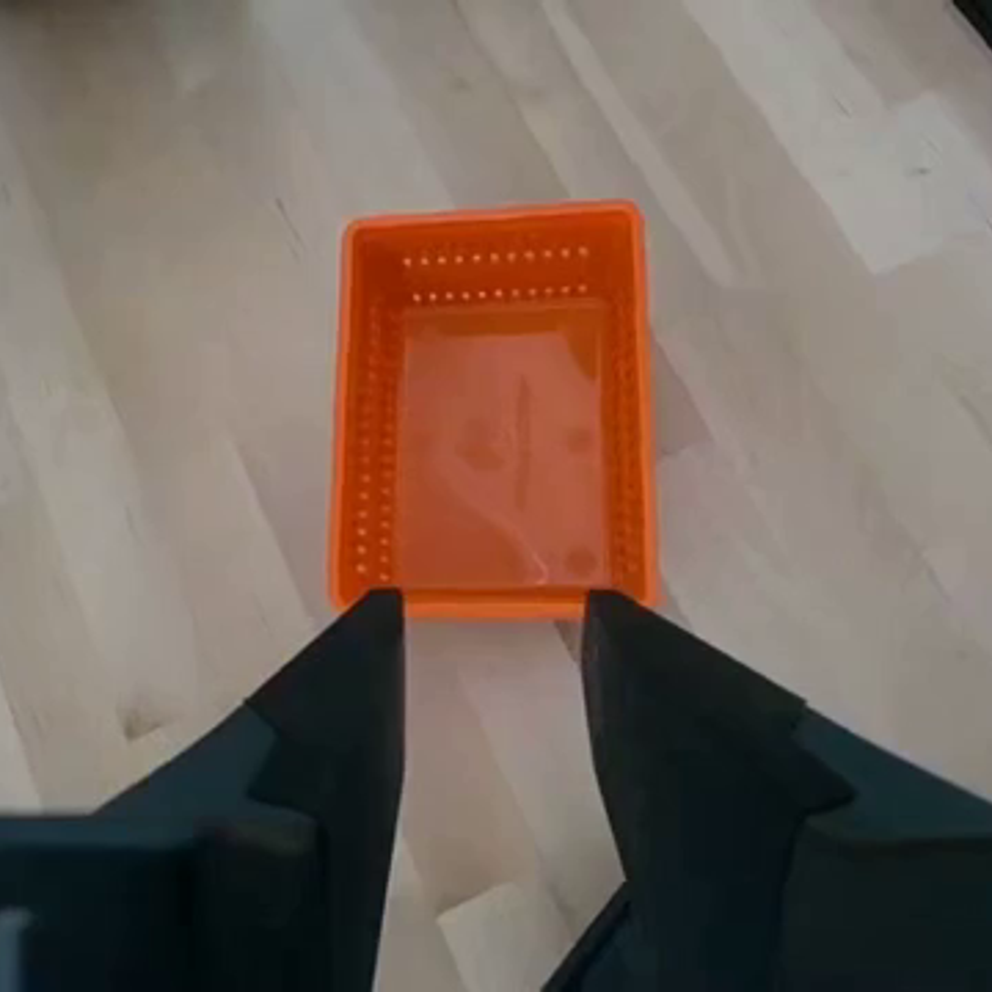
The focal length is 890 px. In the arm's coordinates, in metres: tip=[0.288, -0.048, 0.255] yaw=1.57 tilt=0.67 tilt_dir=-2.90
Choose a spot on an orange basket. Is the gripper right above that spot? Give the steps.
Orange basket: at (489, 513)
Where the gripper would land: (560, 719)
Gap right in the image ≈ -0.024 m
Gap up in the image ≈ 0.081 m
Image right, in the arm's axes = (cos(yaw), sin(yaw)) = (cos(1.57), sin(1.57)) = (0.001, 1.000)
Image up, in the arm's axes = (-sin(yaw), cos(yaw)) = (-1.000, 0.001)
Move = gap right × image right + gap up × image up = -0.024 × (0.001, 1.000) + 0.081 × (-1.000, 0.001) = (-0.081, -0.024) m
Target = tip + move = (0.288, -0.048) + (-0.081, -0.024) = (0.207, -0.072) m
Length of the move = √((-0.081)² + (-0.024)²) = 0.084 m
Lined up (within 0.02 m)? 0.084 ≥ 0.02, so no
